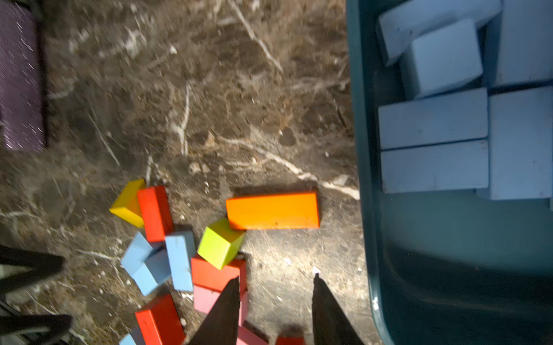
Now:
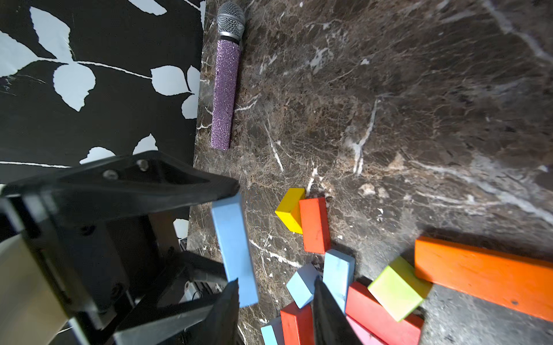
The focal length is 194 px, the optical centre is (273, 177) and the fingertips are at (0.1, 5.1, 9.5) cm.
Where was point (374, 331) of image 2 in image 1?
[214, 286]
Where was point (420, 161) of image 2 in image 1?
[224, 137]
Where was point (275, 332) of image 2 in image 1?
[134, 337]
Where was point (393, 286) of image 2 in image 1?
[211, 242]
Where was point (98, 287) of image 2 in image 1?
out of view
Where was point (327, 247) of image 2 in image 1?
[168, 230]
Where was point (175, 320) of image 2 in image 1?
out of view
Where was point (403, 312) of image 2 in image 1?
[221, 261]
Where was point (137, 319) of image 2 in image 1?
out of view
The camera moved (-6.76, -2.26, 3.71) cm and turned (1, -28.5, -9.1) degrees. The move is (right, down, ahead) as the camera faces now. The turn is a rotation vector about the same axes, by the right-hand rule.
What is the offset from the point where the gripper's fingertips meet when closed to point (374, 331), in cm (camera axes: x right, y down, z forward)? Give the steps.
Same point in image 1: (214, 286)
Lens distortion: small
Corrected for the turn = (214, 286) rotated by (-1, 28.5, 9.1) degrees = (296, 283)
Disparity in x = 296 - 374 = -78 px
Pixels from centre = 296 - 273 = 23 px
Depth = (focal length * move right - pixels from centre * move ahead) / disparity = (194 * (-6.76) - 23 * 3.71) / (-78) = (-1311.44 - 85.33) / (-78) = -1396.77 / (-78) = 17.9 cm
Right of the camera ≈ 9.4 cm
Down from the camera ≈ 13.3 cm
Offset = (right, down, depth) - fingertips = (9.4, 13.3, 17.9) - (0.1, 5.1, 9.5) = (9.3, 8.2, 8.4) cm
Would the fingertips close on that exact spot? no
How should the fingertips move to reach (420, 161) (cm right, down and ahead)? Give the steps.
Same point in image 1: (224, 137)
Lens distortion: small
Corrected for the turn = (224, 137) rotated by (-1, 28.5, 9.1) degrees = (329, 141)
Disparity in x = 329 - 420 = -91 px
Pixels from centre = 329 - 273 = 56 px
Depth = (focal length * move right - pixels from centre * move ahead) / disparity = (194 * (-6.76) - 56 * 3.71) / (-91) = (-1311.44 - 207.76) / (-91) = -1519.2 / (-91) = 16.7 cm
Right of the camera = (x - centre x) * depth / focal length = (420 - 273) * 16.7 / 194 = 12.7 cm
Down from the camera = (y - centre y) * depth / focal length = (161 - 177) * 16.7 / 194 = -1.4 cm
Offset = (right, down, depth) - fingertips = (12.7, -1.4, 16.7) - (0.1, 5.1, 9.5) = (12.6, -6.5, 7.2) cm
Would the fingertips close on that exact spot? no
